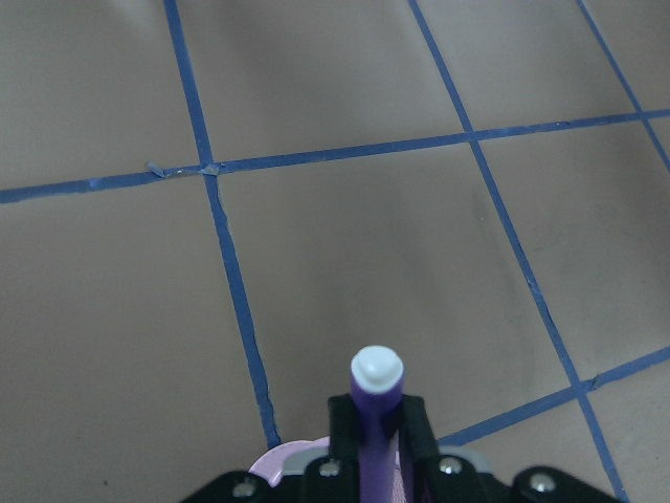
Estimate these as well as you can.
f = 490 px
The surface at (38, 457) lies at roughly 0.27 metres from the camera.
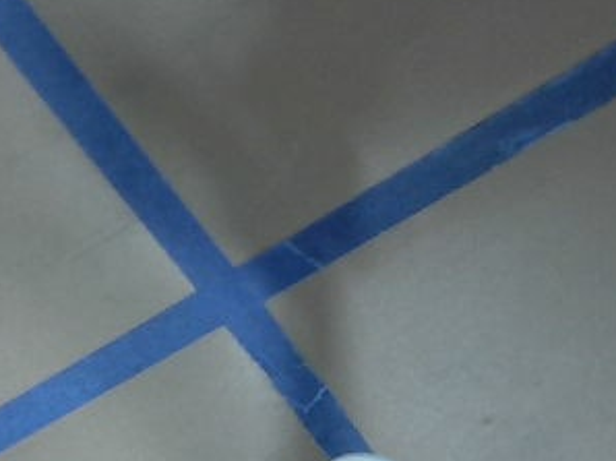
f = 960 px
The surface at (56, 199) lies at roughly 0.20 metres from the camera.
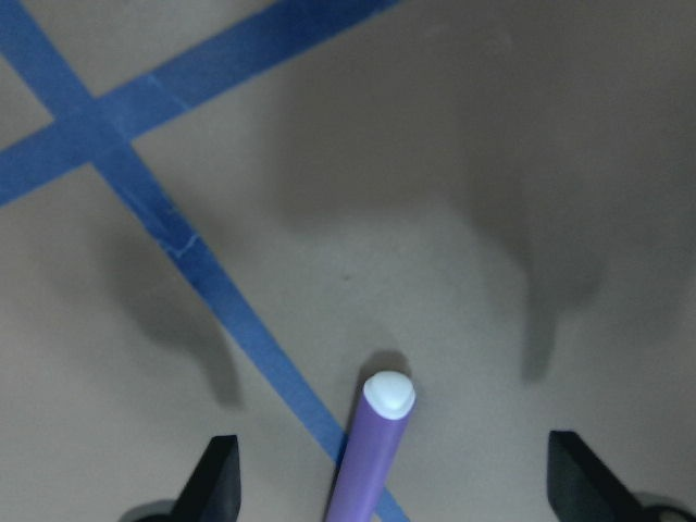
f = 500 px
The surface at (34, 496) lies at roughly 0.18 metres from the camera.
